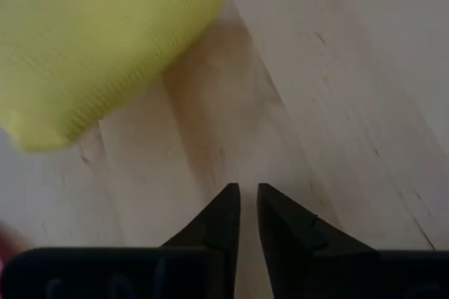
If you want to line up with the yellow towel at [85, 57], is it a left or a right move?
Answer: left
